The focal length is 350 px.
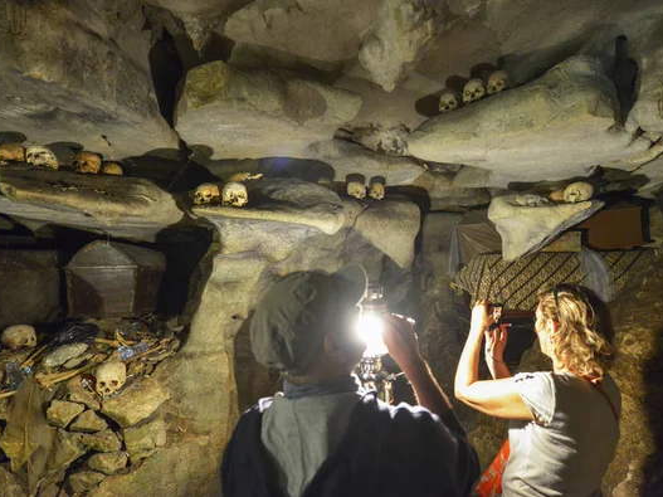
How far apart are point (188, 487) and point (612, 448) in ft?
16.6

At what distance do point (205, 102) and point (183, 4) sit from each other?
82cm

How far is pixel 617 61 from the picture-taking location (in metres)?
3.31

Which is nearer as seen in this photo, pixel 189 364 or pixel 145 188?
pixel 145 188

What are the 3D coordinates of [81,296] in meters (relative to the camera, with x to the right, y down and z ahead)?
(-3.44, 0.66, 4.78)

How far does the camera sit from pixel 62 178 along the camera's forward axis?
148 inches

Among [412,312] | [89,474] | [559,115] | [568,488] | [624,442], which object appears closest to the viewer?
[568,488]

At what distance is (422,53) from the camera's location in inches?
127

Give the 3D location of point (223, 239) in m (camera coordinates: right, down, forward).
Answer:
(-1.43, -0.12, 4.62)

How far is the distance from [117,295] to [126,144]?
206 centimetres

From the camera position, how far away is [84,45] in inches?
116

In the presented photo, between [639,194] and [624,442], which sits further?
[639,194]

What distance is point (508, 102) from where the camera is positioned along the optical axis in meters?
3.24

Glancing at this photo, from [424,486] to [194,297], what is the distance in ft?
15.8

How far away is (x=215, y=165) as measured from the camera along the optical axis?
193 inches

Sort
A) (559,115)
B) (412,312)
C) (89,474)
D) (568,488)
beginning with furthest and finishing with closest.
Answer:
(412,312) > (89,474) > (559,115) > (568,488)

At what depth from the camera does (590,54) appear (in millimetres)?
3380

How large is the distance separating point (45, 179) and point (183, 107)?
65.7 inches

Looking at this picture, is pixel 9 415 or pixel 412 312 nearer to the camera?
pixel 9 415

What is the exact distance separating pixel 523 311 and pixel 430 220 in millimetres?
2174

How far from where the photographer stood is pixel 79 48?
115 inches

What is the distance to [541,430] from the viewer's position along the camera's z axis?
6.66 ft

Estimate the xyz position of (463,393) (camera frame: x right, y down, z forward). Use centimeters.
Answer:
(83, 92, 226)
